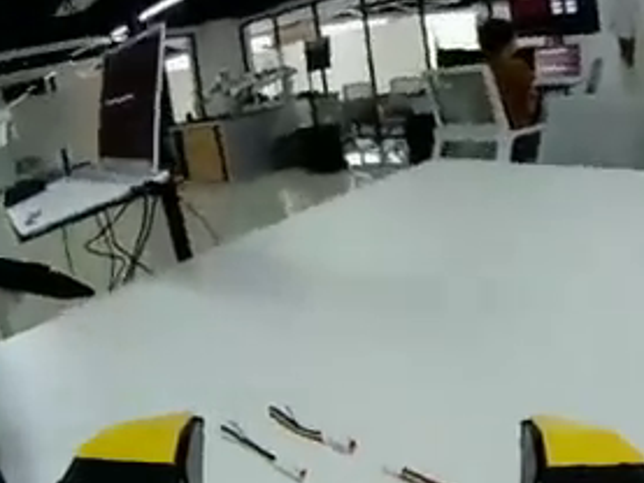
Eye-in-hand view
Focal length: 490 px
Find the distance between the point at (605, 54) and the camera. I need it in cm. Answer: 303.6 cm
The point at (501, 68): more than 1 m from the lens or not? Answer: yes
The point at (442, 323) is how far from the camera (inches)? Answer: 20.1 in
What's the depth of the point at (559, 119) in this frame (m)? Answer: 1.265 m
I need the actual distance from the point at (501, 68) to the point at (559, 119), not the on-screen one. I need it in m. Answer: 1.299 m
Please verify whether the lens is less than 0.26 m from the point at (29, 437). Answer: no
